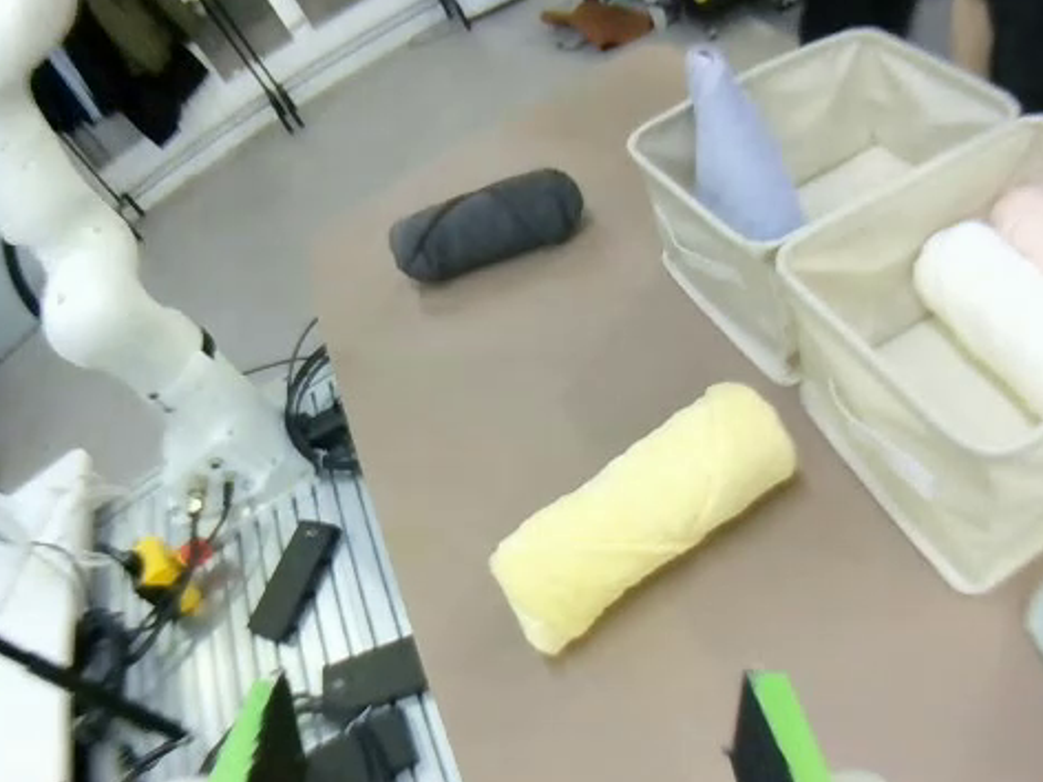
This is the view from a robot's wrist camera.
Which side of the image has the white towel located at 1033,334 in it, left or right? right
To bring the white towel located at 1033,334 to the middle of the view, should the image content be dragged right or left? left
